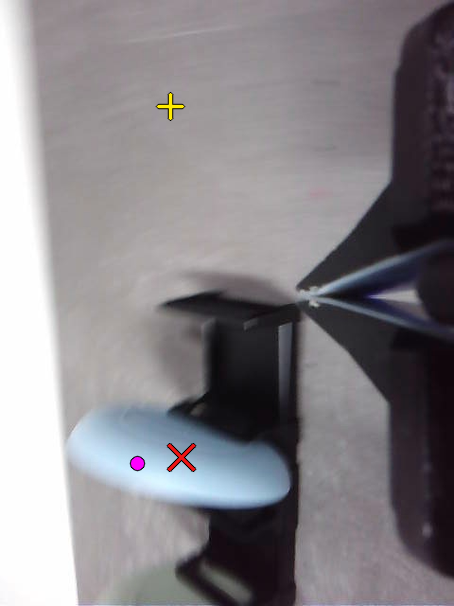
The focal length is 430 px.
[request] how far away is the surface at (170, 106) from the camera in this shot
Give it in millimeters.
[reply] 493 millimeters
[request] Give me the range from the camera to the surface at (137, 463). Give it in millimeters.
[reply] 300 millimeters
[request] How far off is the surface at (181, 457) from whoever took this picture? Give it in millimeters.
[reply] 308 millimeters
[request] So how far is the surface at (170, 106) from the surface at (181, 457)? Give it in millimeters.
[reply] 383 millimeters
